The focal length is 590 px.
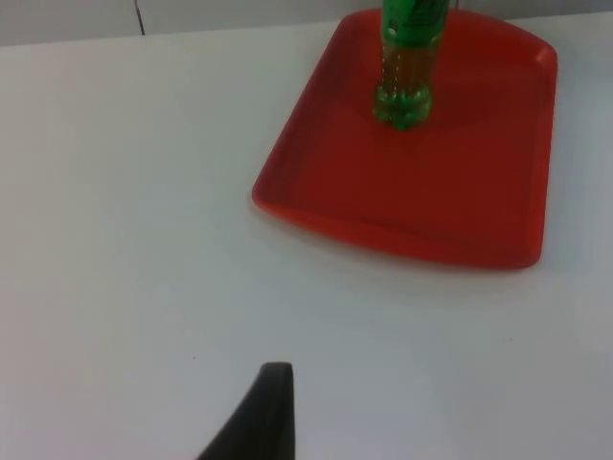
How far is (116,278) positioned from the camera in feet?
1.602

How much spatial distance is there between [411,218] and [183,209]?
0.207 m

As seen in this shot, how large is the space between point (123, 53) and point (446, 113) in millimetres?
382

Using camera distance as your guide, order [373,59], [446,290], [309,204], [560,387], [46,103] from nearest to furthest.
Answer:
1. [560,387]
2. [446,290]
3. [309,204]
4. [46,103]
5. [373,59]

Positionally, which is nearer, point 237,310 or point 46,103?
point 237,310

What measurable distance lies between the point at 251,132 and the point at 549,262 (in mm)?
313

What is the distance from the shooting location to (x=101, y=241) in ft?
1.682

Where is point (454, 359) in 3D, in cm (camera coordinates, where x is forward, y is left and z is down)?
(44.2, -10.8, 8.9)

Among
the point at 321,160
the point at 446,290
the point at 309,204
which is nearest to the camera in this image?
the point at 446,290

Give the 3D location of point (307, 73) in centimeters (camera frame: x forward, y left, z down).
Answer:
(67.6, 0.3, -19.2)

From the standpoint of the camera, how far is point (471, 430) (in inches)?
16.04

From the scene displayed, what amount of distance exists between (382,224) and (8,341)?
314 mm

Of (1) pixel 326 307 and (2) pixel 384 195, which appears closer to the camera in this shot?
(1) pixel 326 307

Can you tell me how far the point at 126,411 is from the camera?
416 millimetres

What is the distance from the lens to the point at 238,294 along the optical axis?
0.479m

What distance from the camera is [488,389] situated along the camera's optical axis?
16.82 inches

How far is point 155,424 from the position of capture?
0.410 m

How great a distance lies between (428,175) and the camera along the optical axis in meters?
0.563

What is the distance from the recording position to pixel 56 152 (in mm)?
585

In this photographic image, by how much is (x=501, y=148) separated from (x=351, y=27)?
0.245 m

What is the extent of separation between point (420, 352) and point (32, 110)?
475mm

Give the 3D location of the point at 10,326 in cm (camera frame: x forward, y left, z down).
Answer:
(45.8, 23.2, 6.6)
